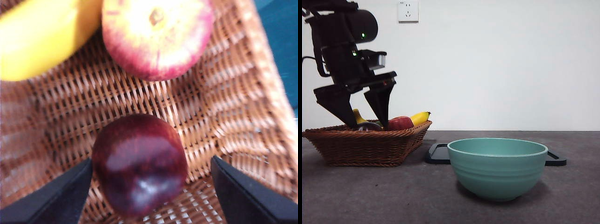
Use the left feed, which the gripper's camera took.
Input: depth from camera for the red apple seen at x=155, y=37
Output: Roughly 0.118 m.
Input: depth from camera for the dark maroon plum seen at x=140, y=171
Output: Roughly 0.117 m.
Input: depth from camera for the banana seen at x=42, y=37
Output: Roughly 0.124 m.
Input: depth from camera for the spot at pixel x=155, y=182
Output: Roughly 0.119 m.
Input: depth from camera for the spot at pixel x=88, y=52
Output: Roughly 0.175 m.
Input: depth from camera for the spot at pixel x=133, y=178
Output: Roughly 0.117 m.
